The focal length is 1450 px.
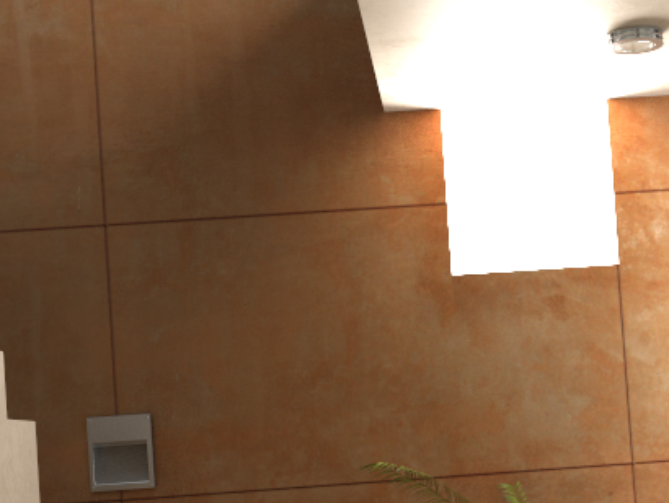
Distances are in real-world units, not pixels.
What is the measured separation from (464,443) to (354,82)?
1.35 m

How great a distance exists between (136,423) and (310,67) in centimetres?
140

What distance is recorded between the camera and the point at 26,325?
5.28 m

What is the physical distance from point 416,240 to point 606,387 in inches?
33.7

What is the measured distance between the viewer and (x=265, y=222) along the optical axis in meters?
5.26

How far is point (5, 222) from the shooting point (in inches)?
210

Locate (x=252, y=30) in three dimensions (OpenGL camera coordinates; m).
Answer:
(-0.28, 0.78, -5.35)

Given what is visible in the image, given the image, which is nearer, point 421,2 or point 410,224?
point 421,2

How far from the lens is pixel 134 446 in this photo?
5.24m

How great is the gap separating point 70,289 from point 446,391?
53.8 inches

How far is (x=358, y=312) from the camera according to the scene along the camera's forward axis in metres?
5.18

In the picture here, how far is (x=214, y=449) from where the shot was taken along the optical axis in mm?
5159

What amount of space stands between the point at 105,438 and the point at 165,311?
49 centimetres

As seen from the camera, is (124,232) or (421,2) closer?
(421,2)

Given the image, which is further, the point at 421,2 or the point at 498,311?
the point at 498,311

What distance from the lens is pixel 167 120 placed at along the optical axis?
17.5 feet

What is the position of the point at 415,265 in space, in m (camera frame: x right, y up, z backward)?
(0.29, -0.05, -5.19)

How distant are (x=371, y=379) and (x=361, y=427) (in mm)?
171

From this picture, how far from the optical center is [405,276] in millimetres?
5184

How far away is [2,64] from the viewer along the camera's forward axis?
5414mm

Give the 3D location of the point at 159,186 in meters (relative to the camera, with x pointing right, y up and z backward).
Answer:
(-0.61, 0.22, -5.30)
